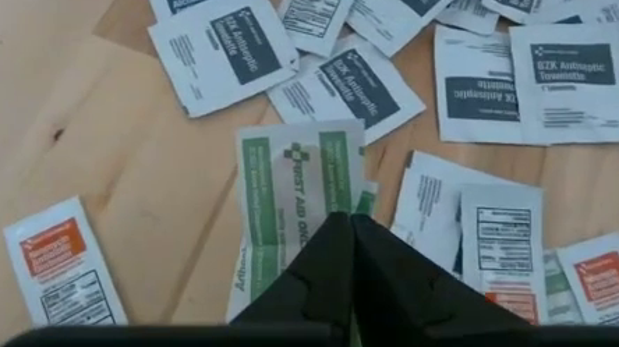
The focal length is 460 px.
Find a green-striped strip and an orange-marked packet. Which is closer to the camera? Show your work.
Green-striped strip: pixel (332, 140), depth ≈ 11.7 cm
Orange-marked packet: pixel (70, 293), depth ≈ 17.0 cm
Depths: 11.7 < 17.0
Closer: green-striped strip
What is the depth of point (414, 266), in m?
0.077
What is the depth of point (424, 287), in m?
0.069
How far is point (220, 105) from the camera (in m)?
0.199
